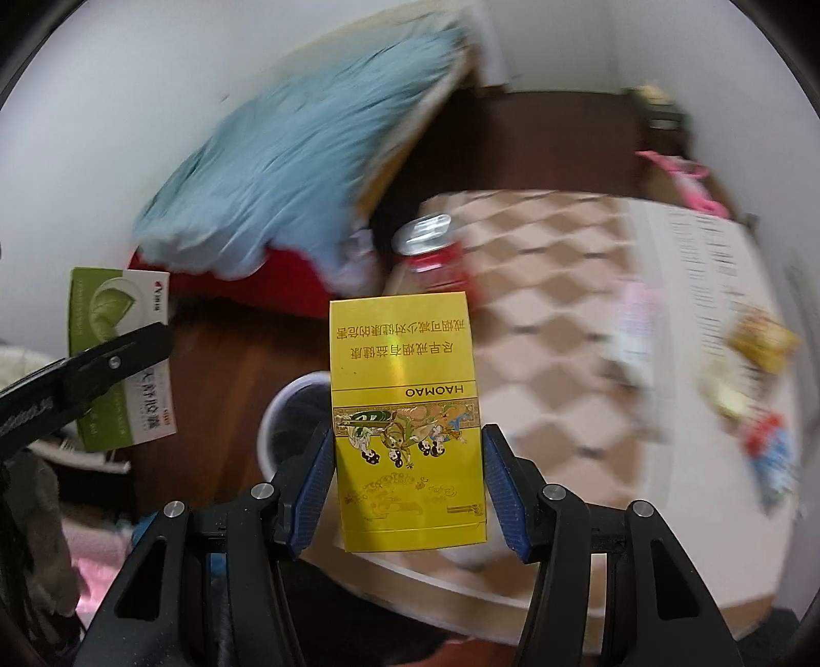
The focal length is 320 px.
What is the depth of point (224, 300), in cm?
143.5
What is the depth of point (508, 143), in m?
1.332
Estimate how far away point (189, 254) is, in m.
0.830
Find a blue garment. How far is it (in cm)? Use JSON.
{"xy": [277, 177], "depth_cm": 56.5}
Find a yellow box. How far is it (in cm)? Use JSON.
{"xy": [403, 371], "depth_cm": 11.8}
